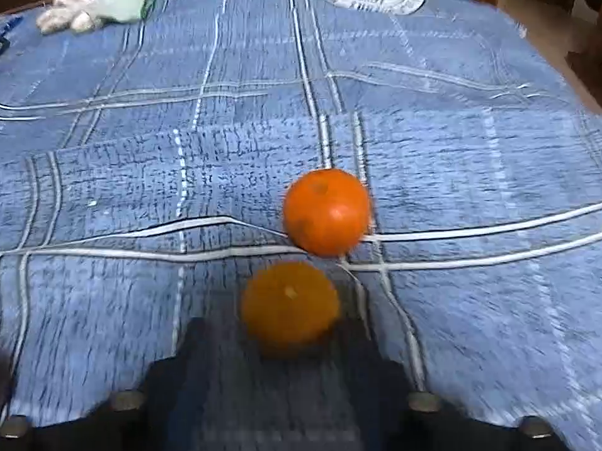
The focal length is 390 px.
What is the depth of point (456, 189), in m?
0.17
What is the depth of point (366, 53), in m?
0.27
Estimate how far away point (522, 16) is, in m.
2.52
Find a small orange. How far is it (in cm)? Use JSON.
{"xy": [328, 210], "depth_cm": 14.2}
